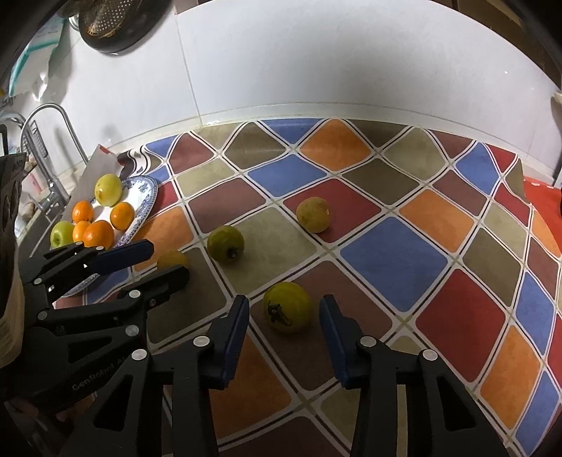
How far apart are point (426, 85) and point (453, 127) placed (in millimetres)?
73

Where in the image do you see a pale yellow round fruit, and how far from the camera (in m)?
[313,214], 0.158 m

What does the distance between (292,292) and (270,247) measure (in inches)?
2.39

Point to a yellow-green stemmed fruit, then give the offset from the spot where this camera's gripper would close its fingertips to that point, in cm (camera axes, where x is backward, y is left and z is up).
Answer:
[287, 307], offset (2.0, -0.1, 0.3)

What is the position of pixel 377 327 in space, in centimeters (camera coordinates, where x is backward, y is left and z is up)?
(-11.7, -5.8, -5.2)

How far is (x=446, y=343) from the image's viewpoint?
9.9cm

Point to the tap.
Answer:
(48, 106)

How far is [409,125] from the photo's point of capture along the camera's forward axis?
0.23 meters

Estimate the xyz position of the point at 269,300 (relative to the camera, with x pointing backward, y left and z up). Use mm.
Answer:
(-114, 8, -31)

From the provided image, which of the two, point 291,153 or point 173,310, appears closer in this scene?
point 173,310

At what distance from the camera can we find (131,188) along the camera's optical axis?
0.26 meters

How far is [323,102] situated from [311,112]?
0.02 m

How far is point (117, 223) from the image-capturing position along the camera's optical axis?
191 mm

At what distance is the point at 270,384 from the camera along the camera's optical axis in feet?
0.34

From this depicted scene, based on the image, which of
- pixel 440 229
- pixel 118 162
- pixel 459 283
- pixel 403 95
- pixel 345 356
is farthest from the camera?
pixel 118 162

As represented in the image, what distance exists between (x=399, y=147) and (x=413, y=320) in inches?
8.25

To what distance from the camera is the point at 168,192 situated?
0.24 meters

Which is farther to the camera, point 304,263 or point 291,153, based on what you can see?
point 291,153

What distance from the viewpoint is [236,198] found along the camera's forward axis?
21.4 centimetres

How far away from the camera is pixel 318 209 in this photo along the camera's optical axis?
15.8 cm
